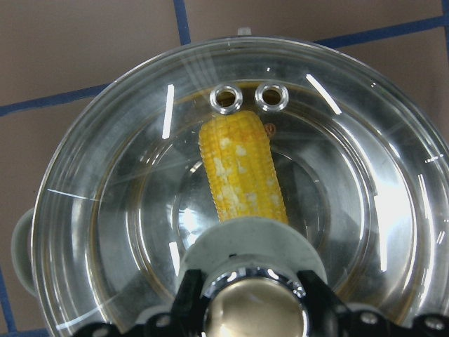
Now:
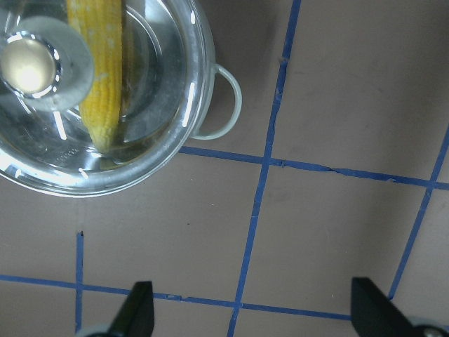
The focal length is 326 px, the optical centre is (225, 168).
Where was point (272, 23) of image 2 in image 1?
[432, 99]
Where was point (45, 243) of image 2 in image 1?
out of view
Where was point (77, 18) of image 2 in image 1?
[230, 185]
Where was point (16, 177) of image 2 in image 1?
out of view
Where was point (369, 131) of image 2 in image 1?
out of view
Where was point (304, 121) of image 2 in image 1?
out of view
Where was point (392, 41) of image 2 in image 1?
out of view
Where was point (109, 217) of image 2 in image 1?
out of view
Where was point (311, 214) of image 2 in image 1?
out of view
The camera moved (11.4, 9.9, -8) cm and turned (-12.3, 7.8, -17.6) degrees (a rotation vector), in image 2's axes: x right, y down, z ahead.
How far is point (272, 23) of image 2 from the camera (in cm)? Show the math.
In image 1: (432, 99)
Lens distortion: small
Corrected for the turn = (432, 99) rotated by (12.3, -7.8, 17.6) degrees = (404, 90)
Disparity in x = 404 − 272 = 132 px
Pixels from centre = 404 − 225 = 179 px
Depth = (focal length × move right − pixels from centre × move ahead) ÷ disparity = (326 × 11.4 − 179 × (-8)) ÷ 132 = (3716.4 − (-1432)) ÷ 132 = 5148.4 ÷ 132 = 39.0 cm
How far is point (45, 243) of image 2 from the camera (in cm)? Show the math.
In image 1: out of view, so can't triangulate
Depth by eye ≈ 47.5 cm
